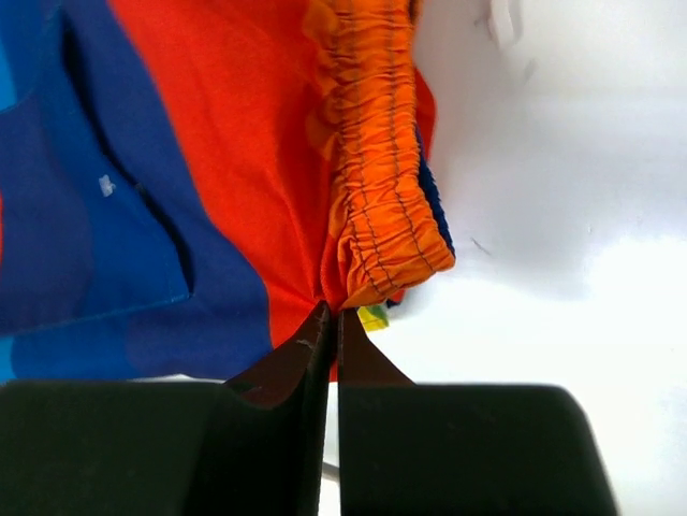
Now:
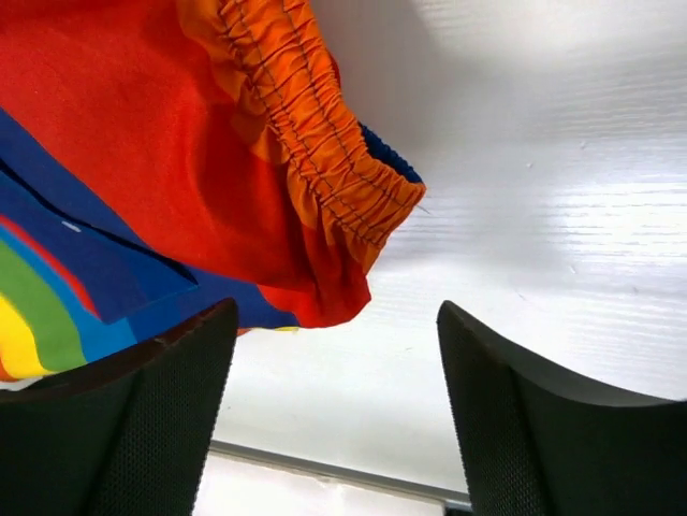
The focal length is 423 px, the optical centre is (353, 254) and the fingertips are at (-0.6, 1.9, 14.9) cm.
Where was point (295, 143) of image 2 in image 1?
[353, 155]
